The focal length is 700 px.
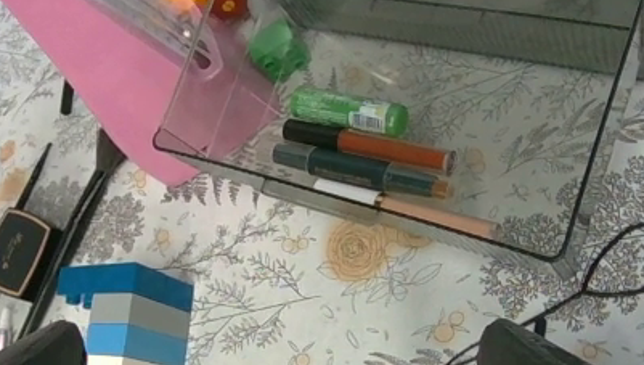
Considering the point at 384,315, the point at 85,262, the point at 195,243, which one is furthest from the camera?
the point at 85,262

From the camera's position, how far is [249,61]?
1.557 ft

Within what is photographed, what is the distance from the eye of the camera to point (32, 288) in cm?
52.3

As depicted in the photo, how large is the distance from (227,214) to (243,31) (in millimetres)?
124

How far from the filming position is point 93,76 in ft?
1.36

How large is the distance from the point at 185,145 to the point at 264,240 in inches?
3.41

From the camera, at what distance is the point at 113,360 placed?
40.2 cm

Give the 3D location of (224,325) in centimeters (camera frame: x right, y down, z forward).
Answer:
(-6.6, 9.5, 45.3)

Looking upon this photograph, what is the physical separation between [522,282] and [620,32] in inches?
5.34

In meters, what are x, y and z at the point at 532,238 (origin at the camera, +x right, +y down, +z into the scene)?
(0.116, 0.032, 0.391)

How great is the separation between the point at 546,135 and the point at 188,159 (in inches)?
8.13

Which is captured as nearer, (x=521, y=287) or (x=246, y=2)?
(x=521, y=287)

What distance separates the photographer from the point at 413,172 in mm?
368

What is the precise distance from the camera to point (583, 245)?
1.244 ft

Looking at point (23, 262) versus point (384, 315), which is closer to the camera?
point (384, 315)

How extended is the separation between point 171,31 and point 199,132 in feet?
0.21

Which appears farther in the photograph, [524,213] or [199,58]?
[199,58]

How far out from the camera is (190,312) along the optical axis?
46.8 cm

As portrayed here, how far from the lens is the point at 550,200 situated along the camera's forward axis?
1.297 ft

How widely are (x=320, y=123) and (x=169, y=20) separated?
11.8 centimetres

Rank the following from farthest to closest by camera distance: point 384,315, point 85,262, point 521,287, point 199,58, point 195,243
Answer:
point 85,262 → point 195,243 → point 199,58 → point 384,315 → point 521,287

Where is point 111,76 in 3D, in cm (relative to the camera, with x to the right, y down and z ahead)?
(-12.7, -6.3, 41.8)

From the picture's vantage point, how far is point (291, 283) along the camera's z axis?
444mm
